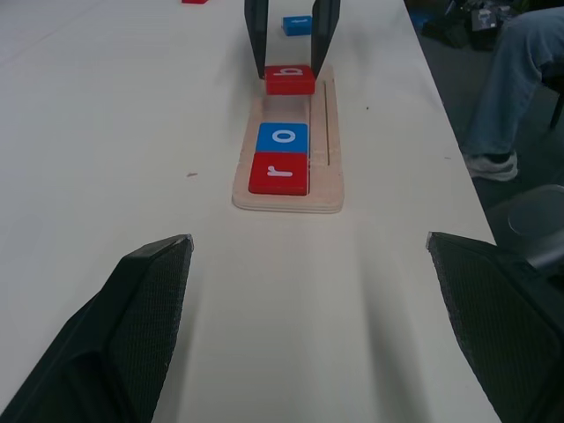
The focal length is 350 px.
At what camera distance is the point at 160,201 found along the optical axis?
0.192 m

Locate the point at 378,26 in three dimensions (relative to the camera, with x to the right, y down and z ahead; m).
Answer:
(0.100, -0.194, 0.359)

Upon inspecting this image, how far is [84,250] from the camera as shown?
0.168 meters

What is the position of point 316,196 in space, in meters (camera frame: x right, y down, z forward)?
(0.018, -0.009, 0.187)

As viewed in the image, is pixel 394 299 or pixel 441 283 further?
pixel 394 299

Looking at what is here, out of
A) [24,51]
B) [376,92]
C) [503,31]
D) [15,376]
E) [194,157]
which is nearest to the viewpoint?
[15,376]

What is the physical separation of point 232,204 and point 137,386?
130mm

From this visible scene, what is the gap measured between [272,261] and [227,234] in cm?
2.8

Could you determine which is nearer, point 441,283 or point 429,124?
point 441,283

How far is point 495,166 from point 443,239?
3.819ft

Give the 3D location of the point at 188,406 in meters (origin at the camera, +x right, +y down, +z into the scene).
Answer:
(-0.034, 0.069, 0.123)

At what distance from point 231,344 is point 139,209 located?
0.093 meters

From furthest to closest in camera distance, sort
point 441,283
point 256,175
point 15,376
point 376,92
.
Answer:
point 376,92 → point 256,175 → point 15,376 → point 441,283

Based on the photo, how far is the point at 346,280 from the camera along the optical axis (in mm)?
158

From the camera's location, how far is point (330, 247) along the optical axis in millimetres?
171

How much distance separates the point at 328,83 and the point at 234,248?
0.560 ft

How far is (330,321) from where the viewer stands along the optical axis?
14.5 centimetres

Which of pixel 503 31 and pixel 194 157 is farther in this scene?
pixel 503 31

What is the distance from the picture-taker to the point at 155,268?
0.257ft

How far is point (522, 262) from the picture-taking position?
74 millimetres

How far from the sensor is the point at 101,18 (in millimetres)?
389

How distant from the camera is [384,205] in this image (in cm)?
19.0

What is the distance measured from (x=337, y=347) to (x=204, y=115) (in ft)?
0.604
